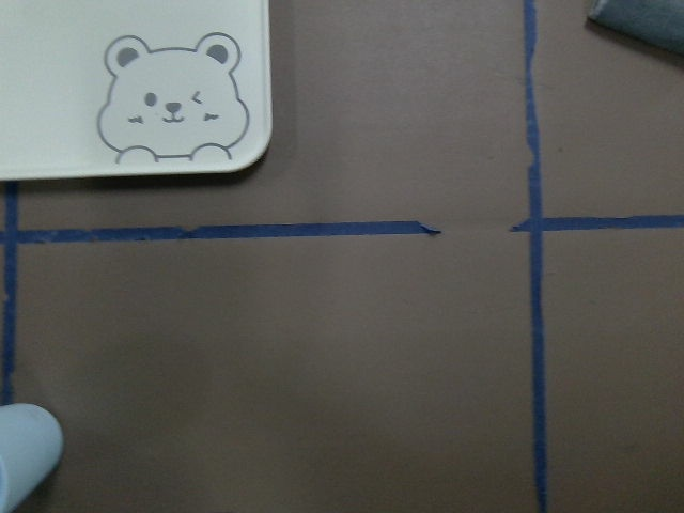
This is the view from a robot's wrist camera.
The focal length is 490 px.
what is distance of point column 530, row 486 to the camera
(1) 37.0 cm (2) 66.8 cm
1
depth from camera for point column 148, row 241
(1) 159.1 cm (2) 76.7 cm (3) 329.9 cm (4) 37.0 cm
4
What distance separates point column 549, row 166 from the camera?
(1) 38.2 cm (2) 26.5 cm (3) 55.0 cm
1
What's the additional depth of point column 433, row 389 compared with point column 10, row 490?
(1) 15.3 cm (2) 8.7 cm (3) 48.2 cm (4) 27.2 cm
2
